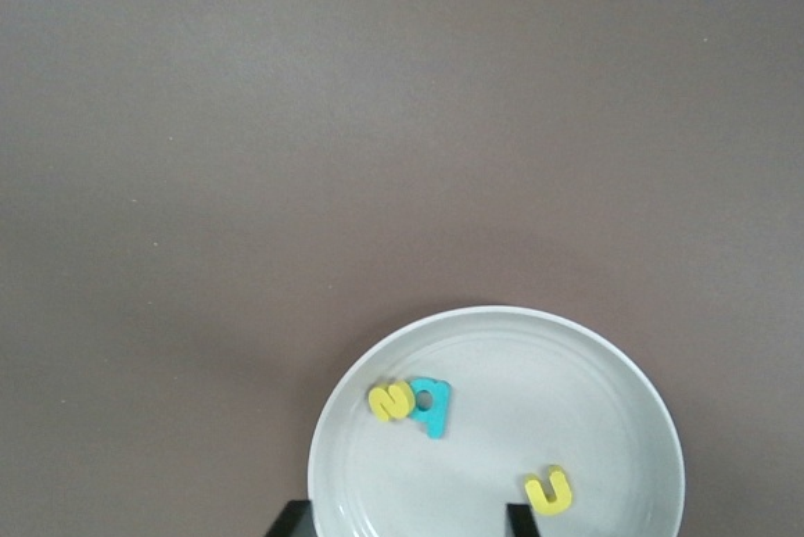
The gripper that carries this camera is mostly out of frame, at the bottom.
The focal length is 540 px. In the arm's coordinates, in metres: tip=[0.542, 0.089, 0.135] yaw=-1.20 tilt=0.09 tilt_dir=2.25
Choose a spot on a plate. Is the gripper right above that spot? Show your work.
Plate: at (411, 503)
Spot straight below the gripper: (445, 410)
Offset right in the picture ~ -0.021 m
Offset up in the picture ~ -0.057 m
Picture right, in the arm's axes = (cos(yaw), sin(yaw)) = (cos(-1.20), sin(-1.20)) = (0.362, -0.932)
Picture up, in the arm's axes = (-sin(yaw), cos(yaw)) = (0.932, 0.362)
Move = offset right * picture right + offset up * picture up = -0.021 * (0.362, -0.932) + (-0.057) * (0.932, 0.362) = (-0.061, -0.001) m
Goal = tip + move = (0.542, 0.089) + (-0.061, -0.001) = (0.481, 0.088) m
Length of the move = sqrt((-0.061)**2 + (-0.001)**2) = 0.061 m
Lined up (within 0.02 m)? 0.061 >= 0.02, so no
